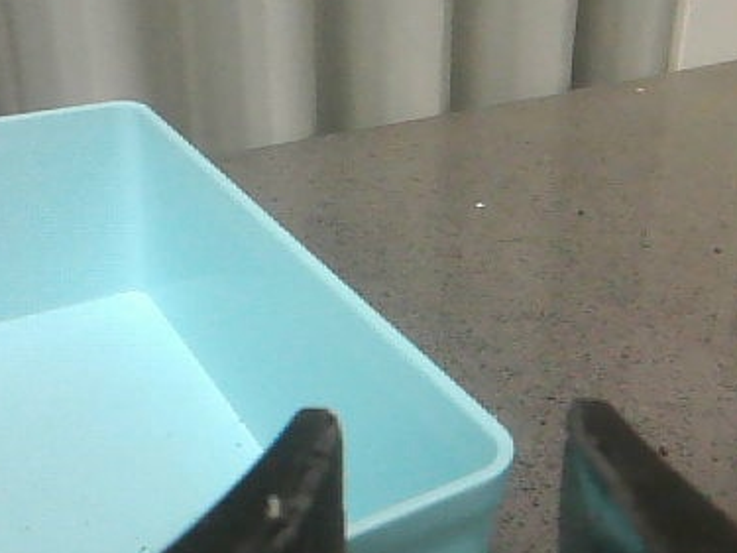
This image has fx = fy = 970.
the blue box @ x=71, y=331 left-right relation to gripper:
Left
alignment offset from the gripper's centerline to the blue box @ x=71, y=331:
17 cm to the left; 13 cm down
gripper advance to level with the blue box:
32 cm
